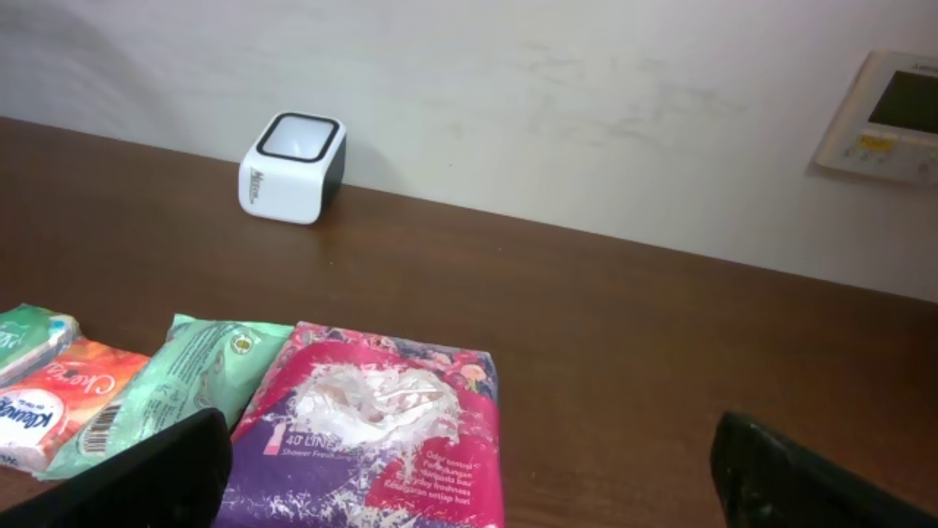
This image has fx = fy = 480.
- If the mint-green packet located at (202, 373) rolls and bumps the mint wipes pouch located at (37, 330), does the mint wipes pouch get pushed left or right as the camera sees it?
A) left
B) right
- A
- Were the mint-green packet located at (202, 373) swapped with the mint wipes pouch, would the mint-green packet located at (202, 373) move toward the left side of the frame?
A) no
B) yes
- B
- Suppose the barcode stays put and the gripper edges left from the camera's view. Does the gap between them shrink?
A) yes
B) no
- A
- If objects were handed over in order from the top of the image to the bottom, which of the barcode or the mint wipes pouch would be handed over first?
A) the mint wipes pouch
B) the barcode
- A
